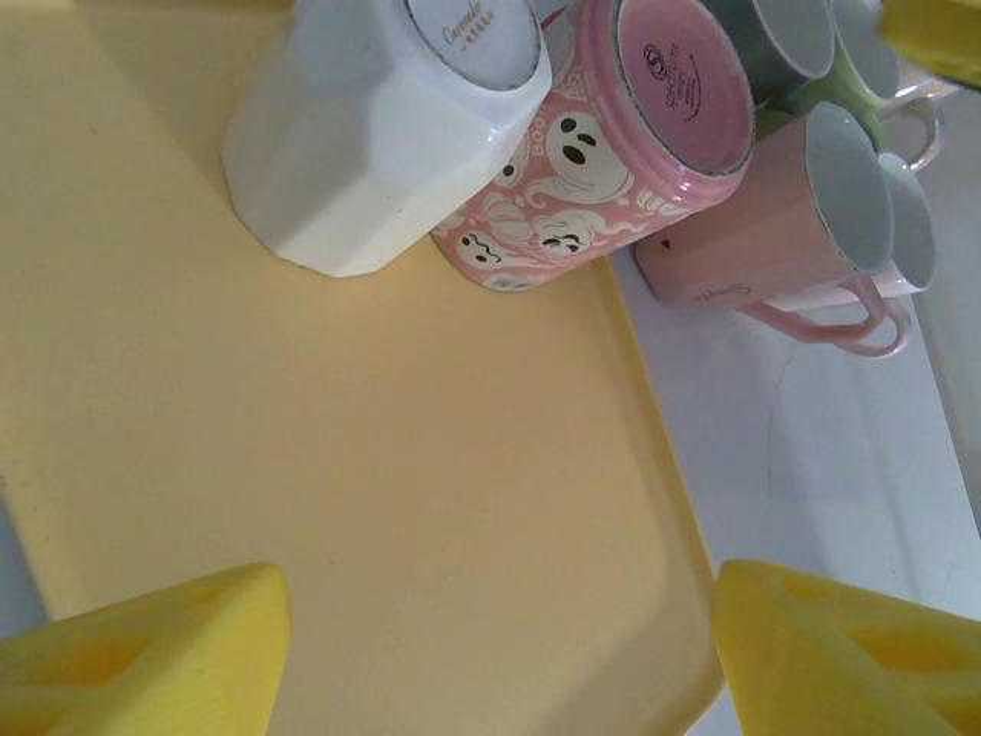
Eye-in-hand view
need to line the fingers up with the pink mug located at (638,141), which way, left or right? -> right
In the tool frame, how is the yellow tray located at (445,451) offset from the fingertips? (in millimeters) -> left: 22 mm, down: 73 mm, forward: 149 mm
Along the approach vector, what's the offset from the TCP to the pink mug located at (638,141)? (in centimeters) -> 13.0 cm
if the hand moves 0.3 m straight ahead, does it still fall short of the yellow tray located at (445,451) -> no
